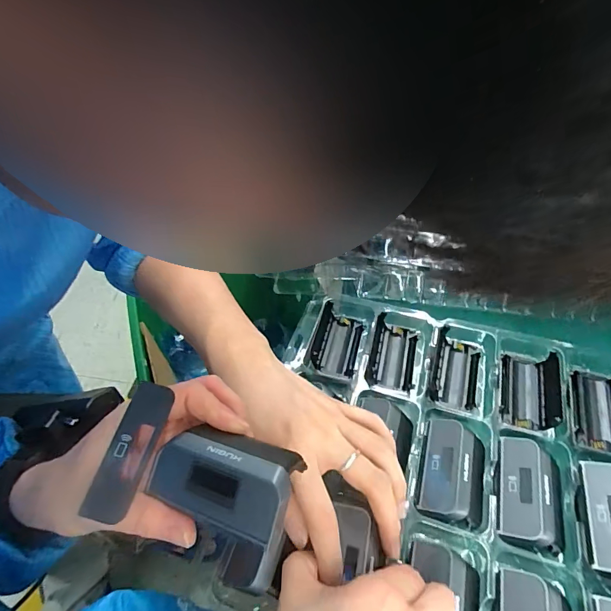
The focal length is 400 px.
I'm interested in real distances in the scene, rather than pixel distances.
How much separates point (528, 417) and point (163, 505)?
0.30 meters

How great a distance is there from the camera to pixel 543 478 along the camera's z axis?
0.979 feet

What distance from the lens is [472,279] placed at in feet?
1.43

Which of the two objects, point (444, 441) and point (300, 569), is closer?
point (300, 569)

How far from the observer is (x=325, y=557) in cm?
23.7

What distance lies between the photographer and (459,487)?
29.9 centimetres

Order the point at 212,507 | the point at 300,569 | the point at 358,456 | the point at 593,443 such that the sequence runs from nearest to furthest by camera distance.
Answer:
the point at 212,507 < the point at 300,569 < the point at 358,456 < the point at 593,443

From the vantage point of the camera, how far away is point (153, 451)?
21.3 centimetres

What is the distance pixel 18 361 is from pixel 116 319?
1.06 metres

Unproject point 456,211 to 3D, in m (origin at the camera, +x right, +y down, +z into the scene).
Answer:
(0.144, -0.090, 0.386)

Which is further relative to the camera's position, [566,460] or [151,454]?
[566,460]

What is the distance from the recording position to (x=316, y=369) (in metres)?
0.38

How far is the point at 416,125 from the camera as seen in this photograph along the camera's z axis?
29.6cm

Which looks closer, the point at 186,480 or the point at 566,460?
the point at 186,480

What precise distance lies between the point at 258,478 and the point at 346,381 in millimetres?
192

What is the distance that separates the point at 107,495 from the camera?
0.664 feet

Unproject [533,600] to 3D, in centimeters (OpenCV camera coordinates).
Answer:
(14.2, 18.4, 25.2)

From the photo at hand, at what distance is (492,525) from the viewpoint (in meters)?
0.29

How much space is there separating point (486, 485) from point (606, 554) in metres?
0.08

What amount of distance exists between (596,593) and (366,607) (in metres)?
0.17

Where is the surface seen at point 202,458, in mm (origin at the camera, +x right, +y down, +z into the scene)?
(-52, 77, 204)

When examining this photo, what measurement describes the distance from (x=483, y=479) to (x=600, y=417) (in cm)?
12.8

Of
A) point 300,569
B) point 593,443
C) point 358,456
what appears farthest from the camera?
point 593,443
